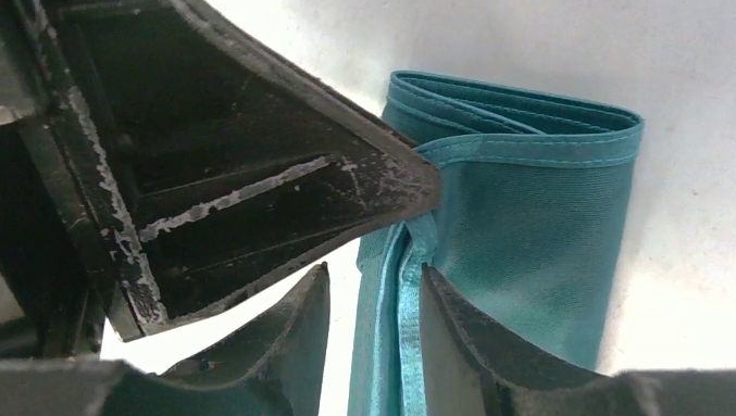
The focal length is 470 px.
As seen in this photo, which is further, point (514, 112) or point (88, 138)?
point (514, 112)

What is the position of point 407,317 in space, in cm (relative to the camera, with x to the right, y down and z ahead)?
(1.4, 4.0, 17.0)

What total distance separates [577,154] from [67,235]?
11.7cm

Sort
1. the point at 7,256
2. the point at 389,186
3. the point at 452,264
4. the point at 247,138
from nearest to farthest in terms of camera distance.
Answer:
1. the point at 7,256
2. the point at 247,138
3. the point at 389,186
4. the point at 452,264

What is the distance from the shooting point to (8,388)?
0.106ft

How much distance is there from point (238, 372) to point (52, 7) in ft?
0.201

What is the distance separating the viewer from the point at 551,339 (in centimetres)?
14.5

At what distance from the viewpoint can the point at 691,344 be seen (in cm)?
14.4

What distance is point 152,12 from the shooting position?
8.1 cm

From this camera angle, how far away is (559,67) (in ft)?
0.451

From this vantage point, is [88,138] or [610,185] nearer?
[88,138]

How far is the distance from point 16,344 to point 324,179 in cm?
6.7

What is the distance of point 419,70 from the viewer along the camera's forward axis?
0.156m

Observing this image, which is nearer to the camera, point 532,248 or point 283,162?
point 283,162

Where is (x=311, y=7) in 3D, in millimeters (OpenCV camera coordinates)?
(-20, -70, 165)

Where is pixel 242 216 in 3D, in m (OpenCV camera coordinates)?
(-0.029, 0.002, 0.108)

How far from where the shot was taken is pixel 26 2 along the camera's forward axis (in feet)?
0.221

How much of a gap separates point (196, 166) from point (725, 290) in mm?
151

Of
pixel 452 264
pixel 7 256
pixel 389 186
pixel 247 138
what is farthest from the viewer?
pixel 452 264

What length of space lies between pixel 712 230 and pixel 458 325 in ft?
0.301

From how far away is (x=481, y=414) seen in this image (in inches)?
2.41

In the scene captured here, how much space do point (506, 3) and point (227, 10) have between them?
10.3 cm

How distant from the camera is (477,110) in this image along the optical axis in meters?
0.132
